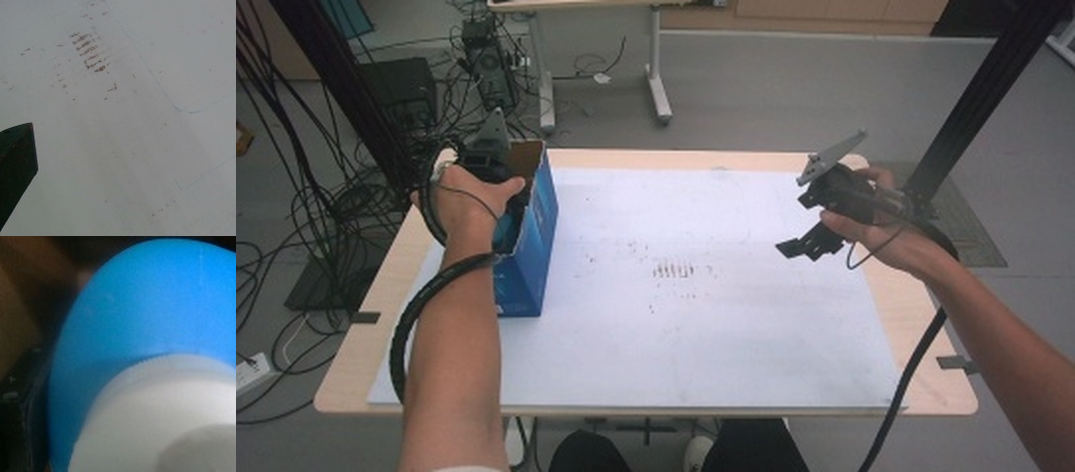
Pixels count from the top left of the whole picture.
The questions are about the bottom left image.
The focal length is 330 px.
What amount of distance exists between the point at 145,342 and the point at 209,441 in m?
0.027

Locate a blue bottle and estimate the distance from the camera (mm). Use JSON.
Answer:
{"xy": [177, 326], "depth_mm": 70}

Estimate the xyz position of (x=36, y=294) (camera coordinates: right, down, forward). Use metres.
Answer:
(-0.029, -0.022, 0.118)

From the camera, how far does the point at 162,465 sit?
49 mm

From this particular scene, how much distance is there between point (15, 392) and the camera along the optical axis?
72 mm

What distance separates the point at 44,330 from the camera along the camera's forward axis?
0.136 metres

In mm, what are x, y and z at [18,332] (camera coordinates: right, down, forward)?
(-29, -6, 96)

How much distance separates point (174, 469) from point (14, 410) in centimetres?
3.6

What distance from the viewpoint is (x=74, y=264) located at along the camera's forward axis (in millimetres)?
208

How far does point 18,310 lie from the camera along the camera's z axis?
0.095 metres

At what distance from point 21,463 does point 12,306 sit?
0.053m

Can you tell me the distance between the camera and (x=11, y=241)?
0.104 meters

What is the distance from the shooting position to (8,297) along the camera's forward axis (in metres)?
0.104

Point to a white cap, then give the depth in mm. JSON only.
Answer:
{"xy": [191, 439], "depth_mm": 49}

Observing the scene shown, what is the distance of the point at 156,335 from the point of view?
7.0cm
